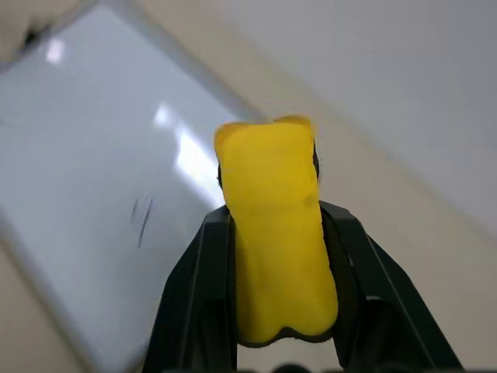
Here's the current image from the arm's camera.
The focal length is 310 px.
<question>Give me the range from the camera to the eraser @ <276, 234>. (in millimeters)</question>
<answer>76 millimeters</answer>
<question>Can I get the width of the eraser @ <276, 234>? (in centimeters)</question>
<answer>2.3 centimeters</answer>
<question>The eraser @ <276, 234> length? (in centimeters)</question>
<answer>5.4 centimeters</answer>
